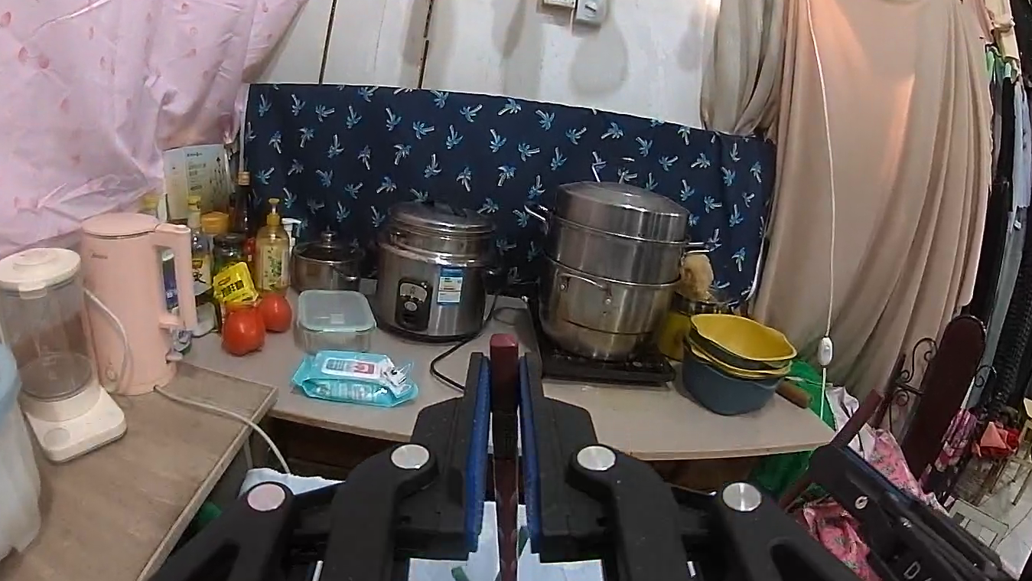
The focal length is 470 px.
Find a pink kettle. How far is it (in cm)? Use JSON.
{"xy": [136, 297], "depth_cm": 50.3}
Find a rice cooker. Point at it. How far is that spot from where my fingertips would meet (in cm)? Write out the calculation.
Where the fingertips would meet: at (502, 364), depth: about 13.1 cm
Rice cooker: at (434, 282), depth: about 92.1 cm
Ahead = object depth - fingertip depth = 92.1 - 13.1 = 79.0 cm
Right of the fingertips: about -13.5 cm
Down from the fingertips: about 4.5 cm
Straight-line distance = sqrt(ahead^2 + right^2 + down^2) = sqrt(79.0^2 + (-13.5)^2 + 4.5^2) = 80.3 cm
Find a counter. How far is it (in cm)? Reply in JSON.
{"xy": [656, 419], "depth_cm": 78.5}
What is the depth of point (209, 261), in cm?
86.3
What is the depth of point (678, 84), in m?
1.26
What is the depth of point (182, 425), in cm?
49.2
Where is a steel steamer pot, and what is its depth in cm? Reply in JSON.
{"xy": [614, 266], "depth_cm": 85.2}
